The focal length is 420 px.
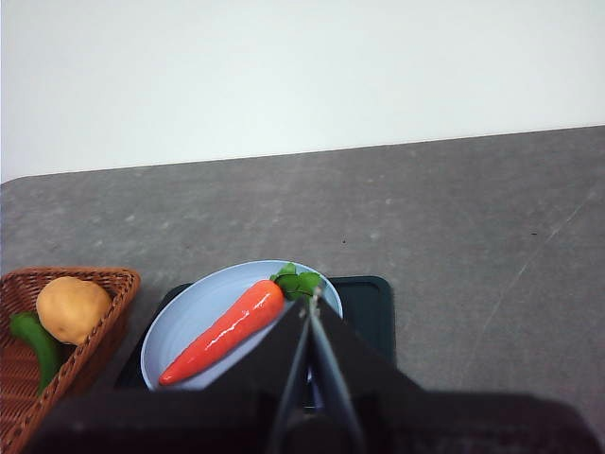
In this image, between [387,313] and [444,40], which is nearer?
[387,313]

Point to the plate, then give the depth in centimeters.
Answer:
[190, 326], 45.4 centimeters

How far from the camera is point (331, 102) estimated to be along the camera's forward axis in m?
0.748

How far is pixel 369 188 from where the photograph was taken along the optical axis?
0.654 metres

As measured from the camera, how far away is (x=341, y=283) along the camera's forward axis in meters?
0.481

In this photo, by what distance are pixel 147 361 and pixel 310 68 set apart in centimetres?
52.9

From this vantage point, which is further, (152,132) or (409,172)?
(152,132)

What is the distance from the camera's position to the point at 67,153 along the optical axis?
2.921 ft

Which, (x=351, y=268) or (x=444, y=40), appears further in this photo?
(x=444, y=40)

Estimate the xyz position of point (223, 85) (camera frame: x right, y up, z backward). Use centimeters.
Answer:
(-15.4, 25.0, -76.2)

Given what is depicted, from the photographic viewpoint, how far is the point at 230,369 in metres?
0.086

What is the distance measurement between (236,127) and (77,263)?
361 mm

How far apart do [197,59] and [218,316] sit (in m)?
0.488

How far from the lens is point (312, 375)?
12.2 cm

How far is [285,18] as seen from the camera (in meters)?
0.685

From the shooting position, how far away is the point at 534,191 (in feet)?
1.879

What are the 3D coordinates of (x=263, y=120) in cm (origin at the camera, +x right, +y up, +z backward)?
(-8.6, 19.4, -78.5)

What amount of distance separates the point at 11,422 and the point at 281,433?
0.438m
